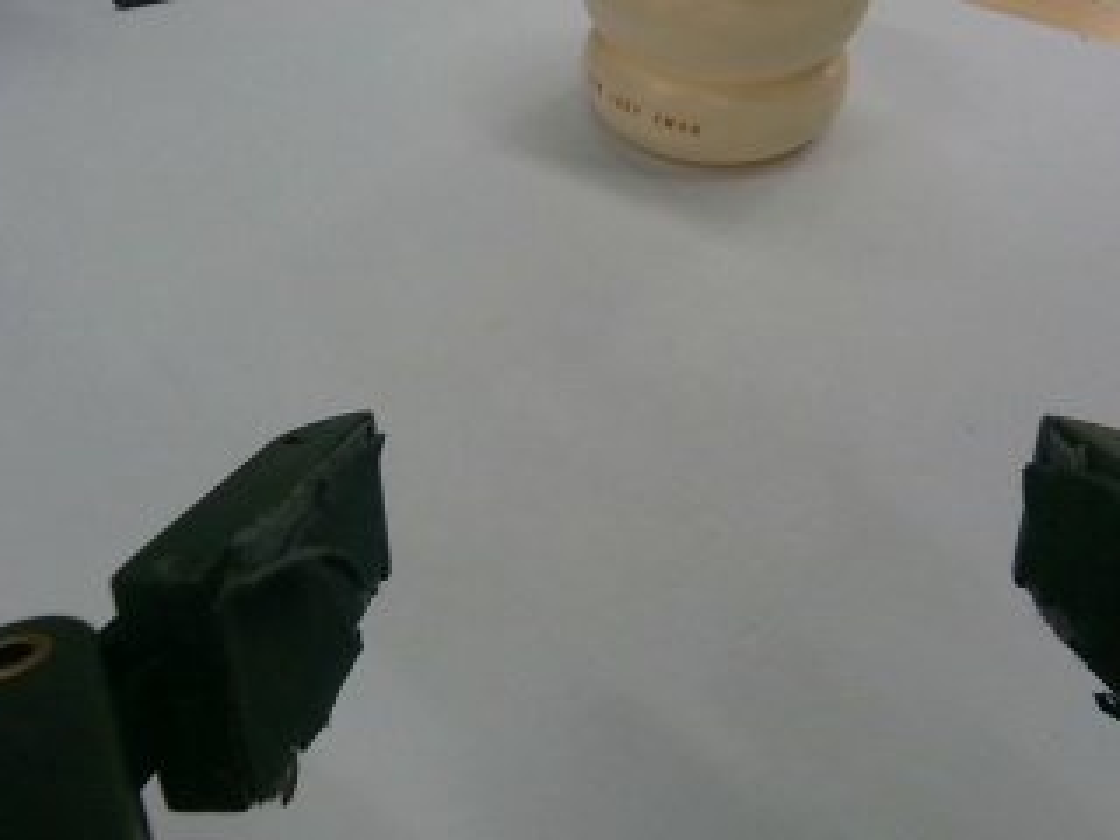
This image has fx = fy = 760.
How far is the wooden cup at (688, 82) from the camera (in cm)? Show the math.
Real size ≈ 9.3 cm
Edges: (589, 82), (845, 82)
Apparent size = 845 - 589 = 256 px
Distance = focal length * real size / apparent size = 760 * 9.3 / 256 = 27.6 cm
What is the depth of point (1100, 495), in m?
0.079
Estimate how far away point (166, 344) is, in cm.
22.9
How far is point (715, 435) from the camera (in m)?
0.213
